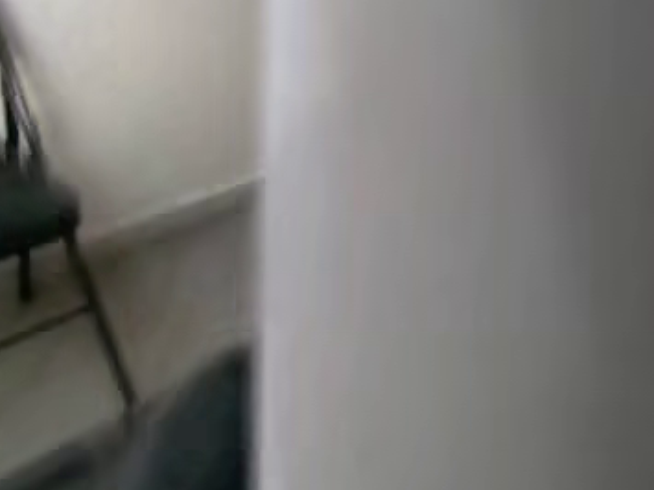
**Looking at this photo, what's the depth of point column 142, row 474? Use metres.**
About 0.073 m

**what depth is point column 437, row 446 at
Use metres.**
About 0.056 m

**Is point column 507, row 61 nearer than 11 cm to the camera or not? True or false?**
True

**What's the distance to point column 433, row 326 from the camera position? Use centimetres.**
About 5.4 cm

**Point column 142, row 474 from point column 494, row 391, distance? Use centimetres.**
About 3.7 cm

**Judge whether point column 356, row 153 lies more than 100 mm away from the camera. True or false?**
False

